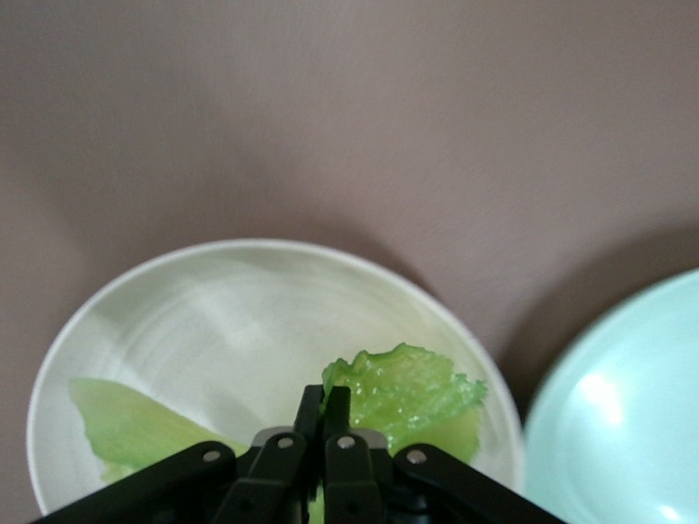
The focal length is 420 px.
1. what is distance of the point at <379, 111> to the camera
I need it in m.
0.180 metres
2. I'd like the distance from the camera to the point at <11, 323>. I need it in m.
0.212 metres
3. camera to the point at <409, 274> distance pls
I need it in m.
0.196 metres
